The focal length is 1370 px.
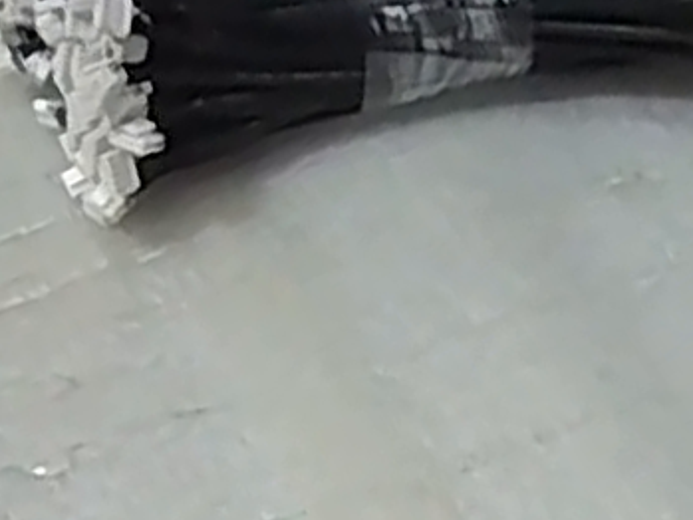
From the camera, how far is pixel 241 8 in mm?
445

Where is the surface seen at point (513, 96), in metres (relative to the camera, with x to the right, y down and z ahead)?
(0.058, -0.058, 0.489)

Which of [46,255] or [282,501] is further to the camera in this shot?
[46,255]

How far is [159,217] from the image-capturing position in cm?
44.9

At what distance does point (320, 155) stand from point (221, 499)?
0.139 metres

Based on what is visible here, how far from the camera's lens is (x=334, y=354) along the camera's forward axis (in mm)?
412

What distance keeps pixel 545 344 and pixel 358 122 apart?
10.4 centimetres

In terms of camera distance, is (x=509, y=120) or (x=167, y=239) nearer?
(x=167, y=239)

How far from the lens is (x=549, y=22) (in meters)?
0.465

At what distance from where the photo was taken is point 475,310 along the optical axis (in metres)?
0.425

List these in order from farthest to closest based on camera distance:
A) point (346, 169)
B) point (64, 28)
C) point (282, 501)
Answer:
point (346, 169) → point (64, 28) → point (282, 501)

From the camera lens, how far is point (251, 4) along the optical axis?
0.449 meters

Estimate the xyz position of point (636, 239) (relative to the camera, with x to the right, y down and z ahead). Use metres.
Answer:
(0.092, -0.007, 0.454)

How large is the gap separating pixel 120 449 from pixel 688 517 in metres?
0.155

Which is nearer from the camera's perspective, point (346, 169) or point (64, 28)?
point (64, 28)

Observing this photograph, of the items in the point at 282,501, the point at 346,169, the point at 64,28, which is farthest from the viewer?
the point at 346,169

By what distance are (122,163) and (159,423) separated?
0.080 meters

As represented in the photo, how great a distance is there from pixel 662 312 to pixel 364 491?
0.114m

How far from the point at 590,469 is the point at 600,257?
3.14 inches

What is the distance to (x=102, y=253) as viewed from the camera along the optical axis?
439 mm

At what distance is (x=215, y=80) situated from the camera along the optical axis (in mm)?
425

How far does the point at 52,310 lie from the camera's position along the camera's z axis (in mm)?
424

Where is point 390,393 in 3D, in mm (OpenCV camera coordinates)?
(12, 39, 404)
